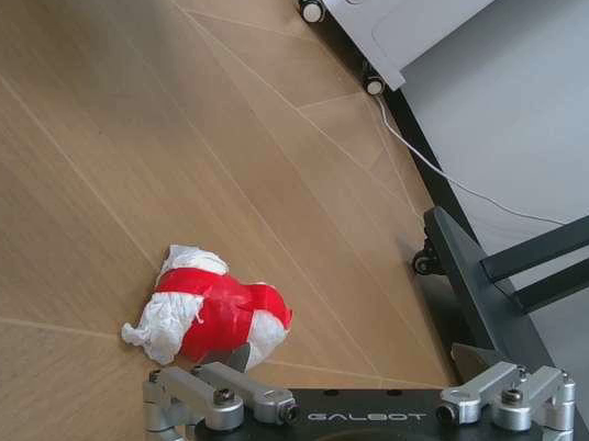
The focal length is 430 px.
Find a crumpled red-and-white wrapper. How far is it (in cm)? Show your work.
Pixel: (209, 313)
Endpoints: (152, 290), (268, 354)
Span in pixels = √((268 - 152)² + (354 - 290)²) = 132 px
Actual span ≈ 7.4 cm
Depth = focal length × actual span / span in pixels = 430 × 7.4 / 132 = 24.1 cm
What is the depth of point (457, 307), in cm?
81.7
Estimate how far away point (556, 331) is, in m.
0.911
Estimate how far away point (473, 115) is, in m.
1.186
